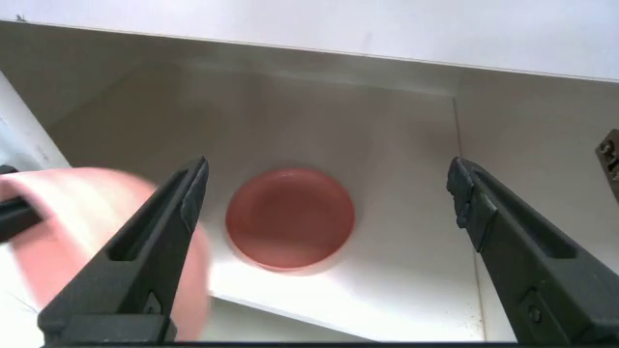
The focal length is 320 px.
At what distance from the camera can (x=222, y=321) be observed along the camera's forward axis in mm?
334

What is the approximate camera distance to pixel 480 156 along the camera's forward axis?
446 millimetres

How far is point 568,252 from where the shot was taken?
0.079m

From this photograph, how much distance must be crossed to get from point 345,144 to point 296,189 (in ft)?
0.402

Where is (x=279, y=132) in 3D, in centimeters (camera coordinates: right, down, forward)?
(-4.9, -7.0, 51.6)

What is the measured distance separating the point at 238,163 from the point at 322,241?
184 mm

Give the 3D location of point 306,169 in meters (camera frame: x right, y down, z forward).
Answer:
(-0.005, -0.009, 0.440)

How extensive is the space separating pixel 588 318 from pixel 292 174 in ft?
1.255

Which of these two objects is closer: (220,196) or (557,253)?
(557,253)

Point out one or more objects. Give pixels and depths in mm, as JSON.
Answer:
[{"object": "red plate", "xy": [289, 217], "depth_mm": 399}]

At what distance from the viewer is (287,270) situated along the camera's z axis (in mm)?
356

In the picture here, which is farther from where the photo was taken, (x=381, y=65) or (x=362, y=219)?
(x=381, y=65)

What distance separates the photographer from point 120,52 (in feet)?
2.142

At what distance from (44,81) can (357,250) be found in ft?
1.960

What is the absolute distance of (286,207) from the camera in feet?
1.343

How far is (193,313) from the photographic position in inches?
6.30

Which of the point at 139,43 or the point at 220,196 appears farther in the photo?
the point at 139,43

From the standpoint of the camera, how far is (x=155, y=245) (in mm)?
76
